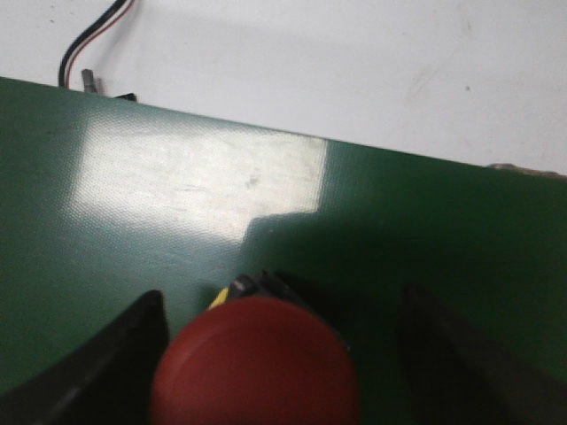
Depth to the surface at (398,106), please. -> 0.233 metres
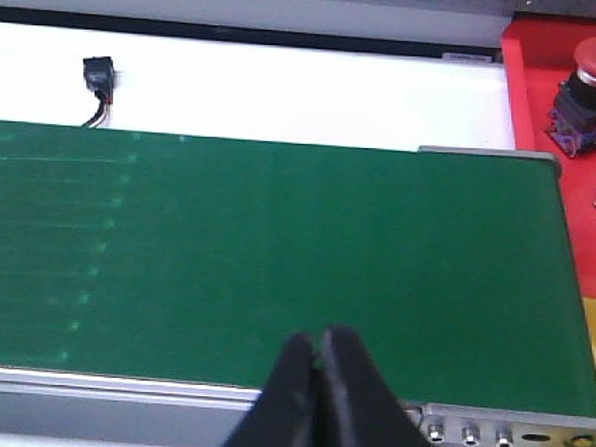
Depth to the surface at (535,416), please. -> 0.290 metres
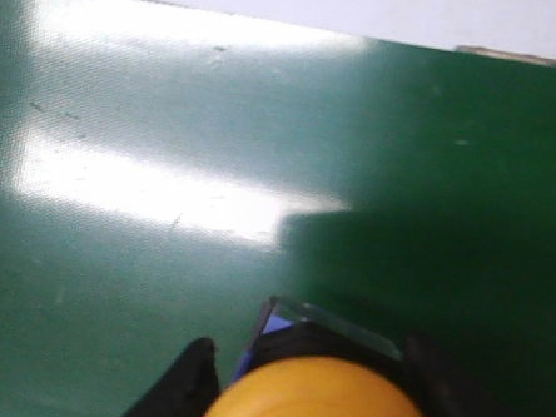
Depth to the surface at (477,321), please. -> 0.186 metres
